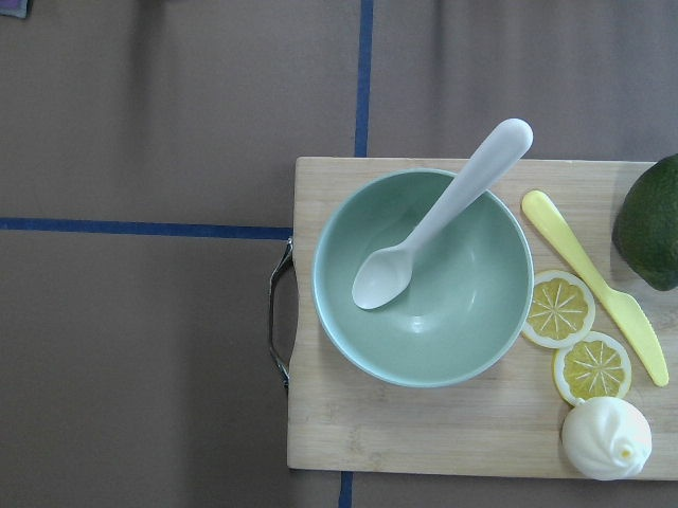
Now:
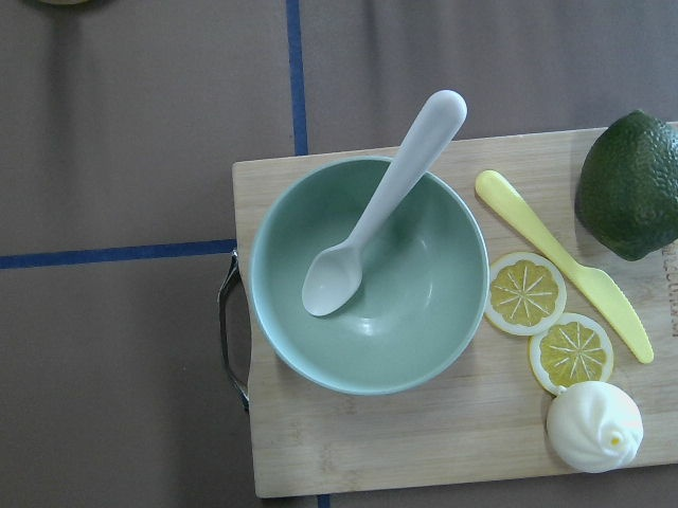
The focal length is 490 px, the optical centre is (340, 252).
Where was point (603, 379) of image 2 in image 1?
[619, 396]
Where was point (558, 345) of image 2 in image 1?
[581, 360]
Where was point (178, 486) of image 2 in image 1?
[215, 448]
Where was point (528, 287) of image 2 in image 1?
[560, 303]
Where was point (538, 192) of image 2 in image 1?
[580, 216]
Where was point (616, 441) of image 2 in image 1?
[626, 454]
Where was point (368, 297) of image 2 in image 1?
[412, 297]
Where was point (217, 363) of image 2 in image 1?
[262, 341]
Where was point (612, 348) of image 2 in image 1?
[631, 369]
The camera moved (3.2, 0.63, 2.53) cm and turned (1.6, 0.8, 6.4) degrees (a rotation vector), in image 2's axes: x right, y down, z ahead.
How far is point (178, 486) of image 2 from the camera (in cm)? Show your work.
Same point in image 1: (215, 448)
Lens distortion: small
Corrected for the turn = (215, 448) rotated by (-1.6, -0.8, -6.4) degrees = (230, 478)
Shift in x = 230 - 178 = 52 px
Pixels from centre = 230 - 340 = -110 px
Depth = (focal length · move right - pixels from centre · move ahead) / shift = (490 · 3.2 - (-110) · 2.53) / 52 = (1568 - (-278.3)) / 52 = 1846.3 / 52 = 35.5 cm
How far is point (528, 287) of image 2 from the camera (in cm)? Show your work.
Same point in image 1: (560, 303)
Lens distortion: small
Corrected for the turn = (560, 303) rotated by (-1.6, -0.8, -6.4) degrees = (557, 292)
Shift in x = 557 - 528 = 29 px
Pixels from centre = 557 - 340 = 217 px
Depth = (focal length · move right - pixels from centre · move ahead) / shift = (490 · 3.2 - 217 · 2.53) / 29 = (1568 - 549.01) / 29 = 1018.99 / 29 = 35.1 cm
